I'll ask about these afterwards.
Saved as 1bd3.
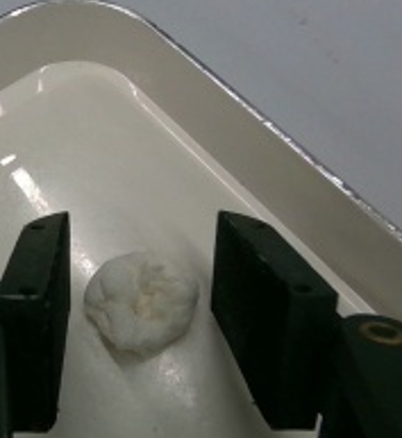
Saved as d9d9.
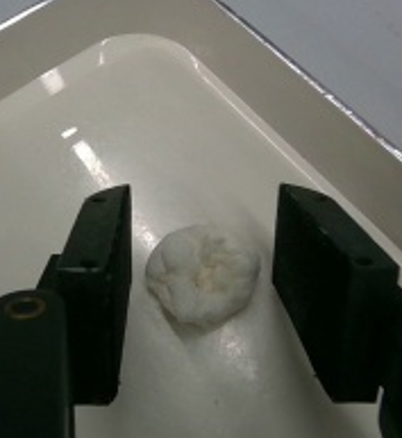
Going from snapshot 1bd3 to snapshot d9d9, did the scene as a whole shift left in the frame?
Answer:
no
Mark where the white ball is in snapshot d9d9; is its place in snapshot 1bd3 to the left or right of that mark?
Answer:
left
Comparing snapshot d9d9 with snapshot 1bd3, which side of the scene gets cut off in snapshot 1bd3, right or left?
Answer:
left
